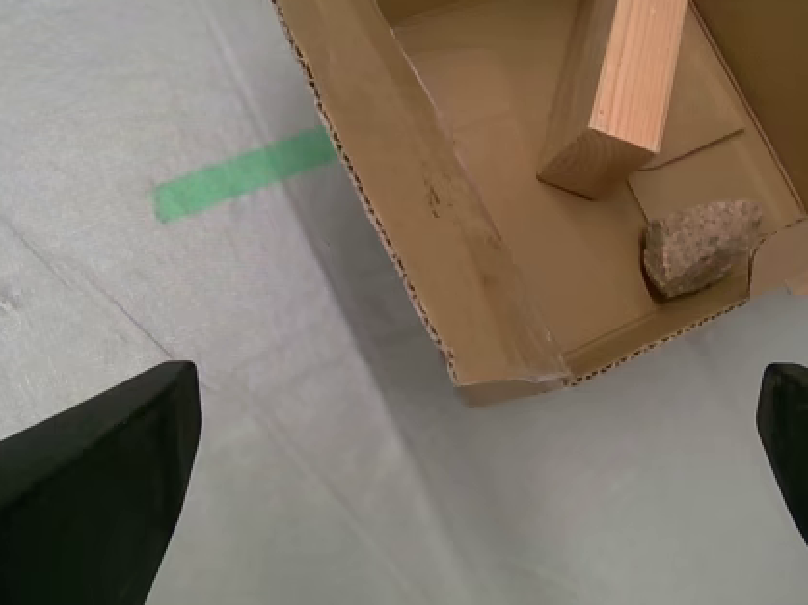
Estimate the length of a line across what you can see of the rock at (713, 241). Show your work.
Real span ≈ 6.5 cm
Endpoints: (645, 264), (759, 227)
Span in the image = √((759 - 645)² + (264 - 227)²) = 120 px
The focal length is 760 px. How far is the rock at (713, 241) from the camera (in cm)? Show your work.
Distance = focal length × real span / span in the image = 760 × 6.5 / 120 = 41.2 cm
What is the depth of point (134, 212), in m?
0.353
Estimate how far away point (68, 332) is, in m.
0.329
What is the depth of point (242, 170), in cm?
37.2
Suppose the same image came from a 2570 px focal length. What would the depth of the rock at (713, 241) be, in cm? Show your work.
Distance = focal length × real span / span in the image = 2570 × 6.5 / 120 = 139.2 cm
